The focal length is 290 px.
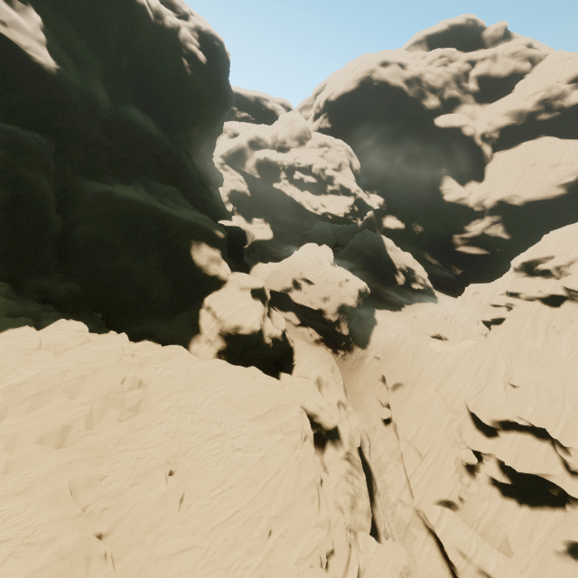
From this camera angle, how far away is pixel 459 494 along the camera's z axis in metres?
26.2

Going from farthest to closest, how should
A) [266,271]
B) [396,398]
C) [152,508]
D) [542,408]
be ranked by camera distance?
[266,271]
[396,398]
[542,408]
[152,508]

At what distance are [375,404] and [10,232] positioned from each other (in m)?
38.6

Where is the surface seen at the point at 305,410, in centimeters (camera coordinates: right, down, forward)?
(144, 1044, 2484)

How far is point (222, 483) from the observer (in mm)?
14344

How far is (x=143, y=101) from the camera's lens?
3375cm

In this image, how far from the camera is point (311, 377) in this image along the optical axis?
29188 millimetres

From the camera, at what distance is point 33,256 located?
2127cm

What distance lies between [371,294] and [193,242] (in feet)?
136

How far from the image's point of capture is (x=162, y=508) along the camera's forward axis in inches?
487

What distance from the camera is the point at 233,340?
26.3 m

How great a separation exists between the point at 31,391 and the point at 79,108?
24.5 metres

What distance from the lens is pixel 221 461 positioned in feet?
49.7

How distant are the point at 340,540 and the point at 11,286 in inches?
1000

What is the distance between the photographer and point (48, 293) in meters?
21.2

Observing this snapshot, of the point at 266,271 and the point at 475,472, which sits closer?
the point at 475,472

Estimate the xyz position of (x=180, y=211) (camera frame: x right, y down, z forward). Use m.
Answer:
(-11.67, -8.28, 30.98)

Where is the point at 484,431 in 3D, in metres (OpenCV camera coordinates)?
(19.13, 13.92, 28.28)

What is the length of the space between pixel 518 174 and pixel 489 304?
159 ft

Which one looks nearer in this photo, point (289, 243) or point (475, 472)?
point (475, 472)

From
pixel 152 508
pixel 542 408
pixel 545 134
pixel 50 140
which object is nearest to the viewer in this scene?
pixel 152 508

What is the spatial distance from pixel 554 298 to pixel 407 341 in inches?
762

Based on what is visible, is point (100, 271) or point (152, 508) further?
point (100, 271)
